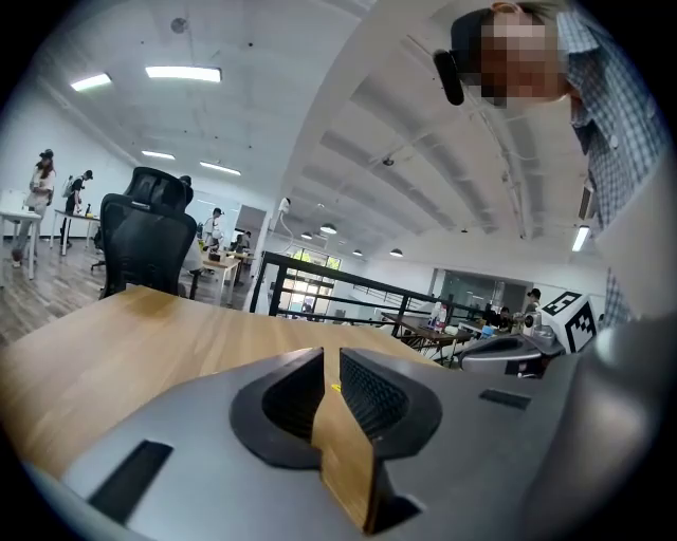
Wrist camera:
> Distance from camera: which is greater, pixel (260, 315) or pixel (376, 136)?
pixel (376, 136)
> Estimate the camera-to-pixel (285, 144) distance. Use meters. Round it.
3.2 m
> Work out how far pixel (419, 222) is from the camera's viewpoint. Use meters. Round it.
5.4 m
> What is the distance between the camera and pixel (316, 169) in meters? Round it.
4.1 m
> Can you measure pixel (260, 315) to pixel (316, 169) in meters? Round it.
4.7 m
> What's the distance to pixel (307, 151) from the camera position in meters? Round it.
1.4 m
